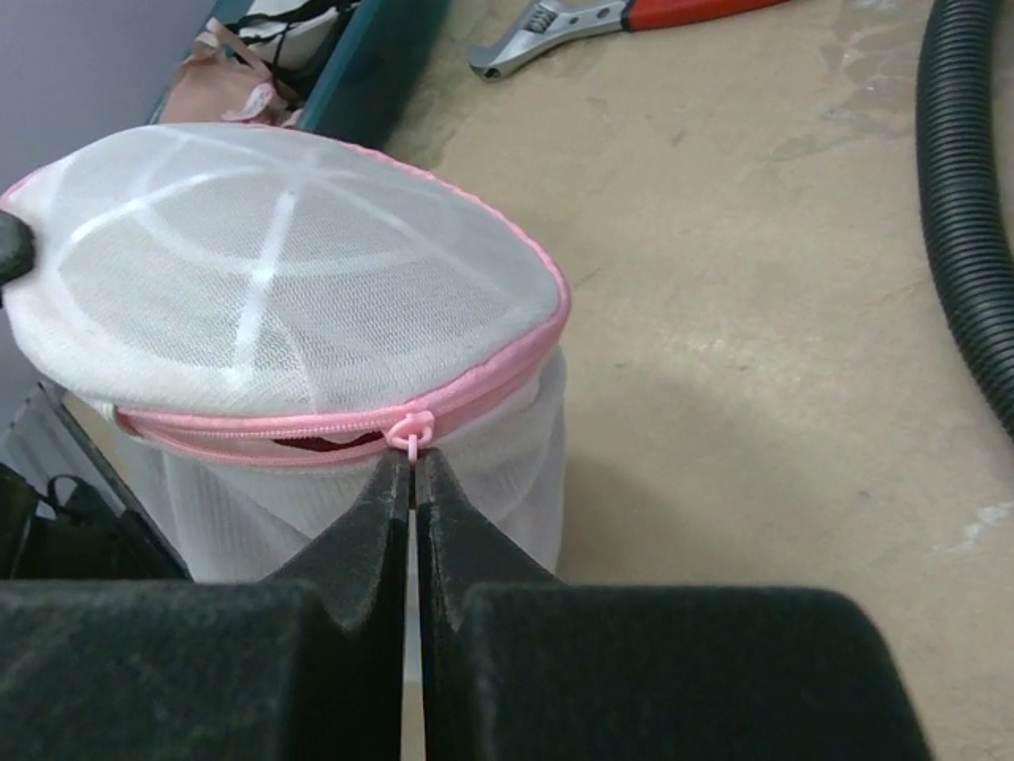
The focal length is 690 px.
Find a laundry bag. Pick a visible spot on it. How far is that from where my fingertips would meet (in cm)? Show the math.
Where the fingertips would meet: at (412, 462), depth ≈ 15.0 cm
Laundry bag: at (282, 302), depth ≈ 15.8 cm
Forward = object depth - fingertip depth = 15.8 - 15.0 = 0.8 cm
Right of the fingertips ≈ -3.0 cm
Down from the fingertips ≈ -3.6 cm
Straight-line distance = √(forward² + right² + down²) = √(0.8² + (-3.0)² + (-3.6)²) = 4.8 cm
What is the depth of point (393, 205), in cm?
17.9
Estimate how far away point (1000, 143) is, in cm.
27.9
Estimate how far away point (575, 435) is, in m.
0.337
